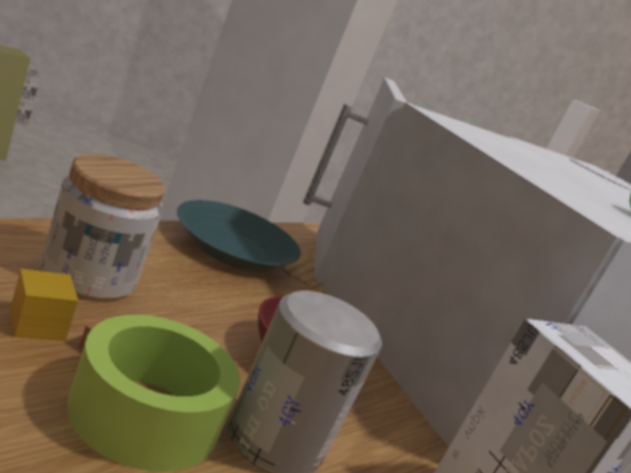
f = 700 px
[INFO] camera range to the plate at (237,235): 824 mm
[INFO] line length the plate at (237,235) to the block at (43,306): 350 mm
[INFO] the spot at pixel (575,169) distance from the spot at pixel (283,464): 492 mm
